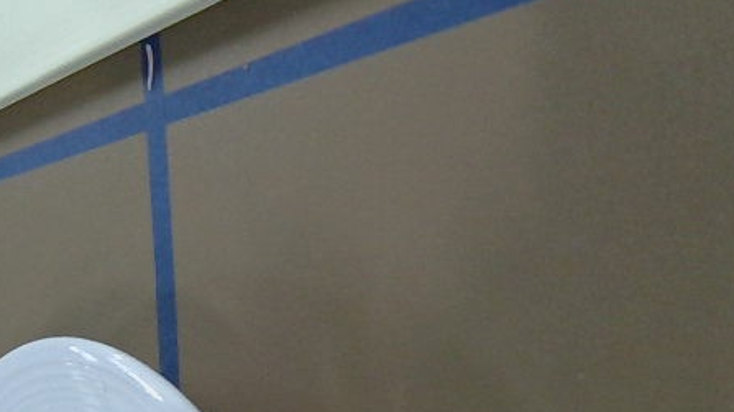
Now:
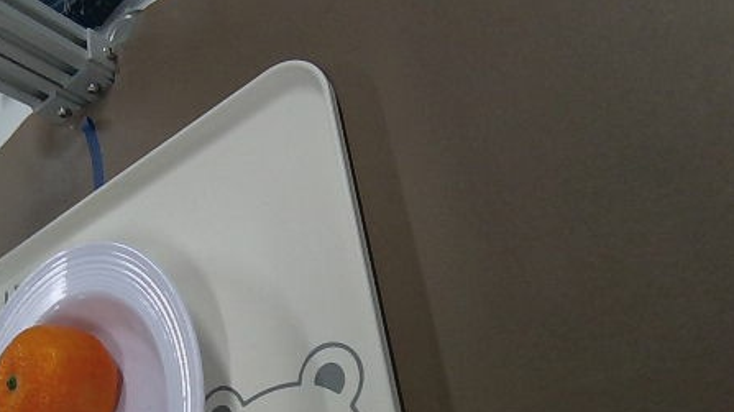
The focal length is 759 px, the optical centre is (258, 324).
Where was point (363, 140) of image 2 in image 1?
out of view
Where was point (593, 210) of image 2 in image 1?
out of view
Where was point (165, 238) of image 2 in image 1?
out of view
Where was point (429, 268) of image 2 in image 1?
out of view
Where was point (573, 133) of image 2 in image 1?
out of view
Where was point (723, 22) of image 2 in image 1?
out of view
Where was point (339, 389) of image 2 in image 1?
out of view
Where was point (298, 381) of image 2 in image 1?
out of view
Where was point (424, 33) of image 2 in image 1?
out of view
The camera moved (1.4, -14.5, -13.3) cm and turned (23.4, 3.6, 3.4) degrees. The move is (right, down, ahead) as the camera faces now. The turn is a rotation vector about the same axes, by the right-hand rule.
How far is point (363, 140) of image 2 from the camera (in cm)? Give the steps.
Match in image 1: out of view, so can't triangulate
Depth ~ 36.7 cm
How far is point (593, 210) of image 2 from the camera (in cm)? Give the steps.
Match in image 1: out of view, so can't triangulate
Depth ~ 28.6 cm
